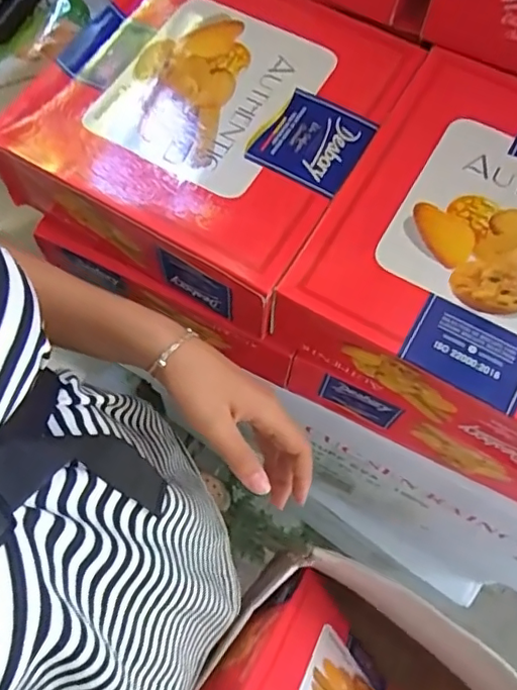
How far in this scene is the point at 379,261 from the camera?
417 millimetres

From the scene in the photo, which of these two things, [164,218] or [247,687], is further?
[247,687]

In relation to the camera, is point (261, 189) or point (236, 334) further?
point (236, 334)

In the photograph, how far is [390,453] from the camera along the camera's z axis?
1.856 feet

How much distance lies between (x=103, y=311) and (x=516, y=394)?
281 mm

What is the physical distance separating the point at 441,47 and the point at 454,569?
0.775 metres

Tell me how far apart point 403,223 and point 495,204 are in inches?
2.69

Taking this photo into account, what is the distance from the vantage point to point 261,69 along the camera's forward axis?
1.580 feet

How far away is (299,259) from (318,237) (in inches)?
0.99

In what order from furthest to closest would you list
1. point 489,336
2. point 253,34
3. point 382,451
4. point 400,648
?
1. point 400,648
2. point 382,451
3. point 253,34
4. point 489,336

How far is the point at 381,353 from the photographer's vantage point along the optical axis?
1.313 feet

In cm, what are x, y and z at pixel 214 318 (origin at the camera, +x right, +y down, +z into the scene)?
(-3.9, -2.3, 50.1)

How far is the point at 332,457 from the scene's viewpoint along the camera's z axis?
64.7 centimetres

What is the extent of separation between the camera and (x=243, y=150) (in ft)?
1.480

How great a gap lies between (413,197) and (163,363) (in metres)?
0.224

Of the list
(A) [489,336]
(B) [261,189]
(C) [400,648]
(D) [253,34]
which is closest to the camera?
(A) [489,336]

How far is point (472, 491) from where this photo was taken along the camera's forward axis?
1.782 feet

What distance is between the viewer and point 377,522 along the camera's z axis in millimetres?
999

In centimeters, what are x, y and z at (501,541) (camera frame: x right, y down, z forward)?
(25.0, 20.3, 59.2)

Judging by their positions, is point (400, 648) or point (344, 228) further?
point (400, 648)

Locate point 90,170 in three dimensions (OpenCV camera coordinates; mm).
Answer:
(-130, -134, 437)

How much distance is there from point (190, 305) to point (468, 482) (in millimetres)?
306

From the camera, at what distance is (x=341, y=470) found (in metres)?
0.670
